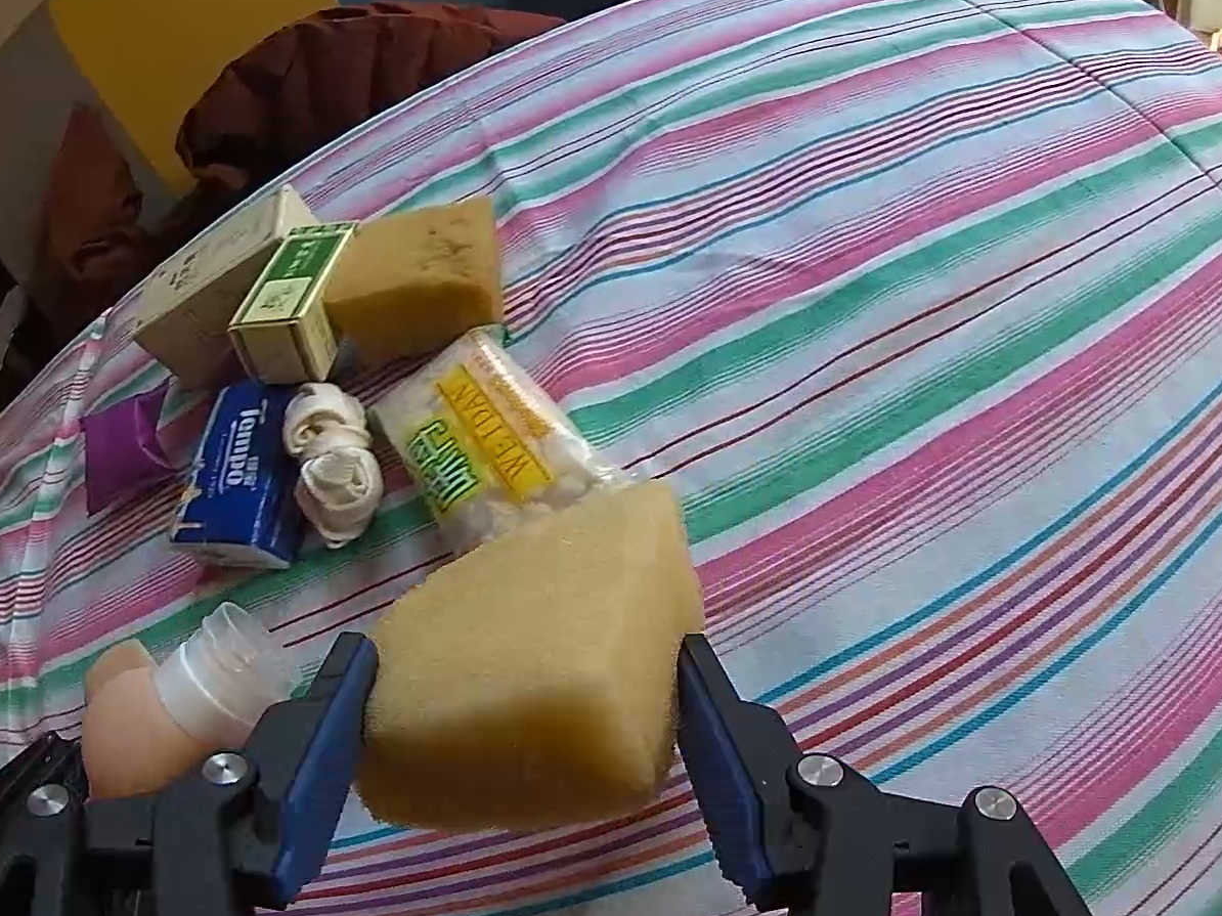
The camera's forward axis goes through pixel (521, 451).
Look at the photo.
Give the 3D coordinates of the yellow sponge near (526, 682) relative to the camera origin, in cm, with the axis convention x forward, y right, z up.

[9.0, 0.1, -3.0]

